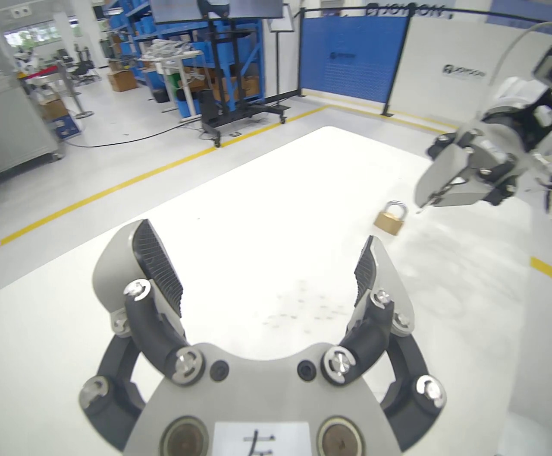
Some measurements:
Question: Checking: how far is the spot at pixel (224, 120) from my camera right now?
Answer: Around 237.1 centimeters

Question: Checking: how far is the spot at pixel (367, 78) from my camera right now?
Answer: Around 270.9 centimeters

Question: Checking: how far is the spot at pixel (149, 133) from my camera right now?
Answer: Around 266.0 centimeters

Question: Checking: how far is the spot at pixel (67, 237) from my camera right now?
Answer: Around 141.4 centimeters

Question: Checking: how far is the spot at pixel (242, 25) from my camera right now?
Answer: Around 231.7 centimeters

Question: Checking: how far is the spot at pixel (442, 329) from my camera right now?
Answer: Around 25.8 centimeters

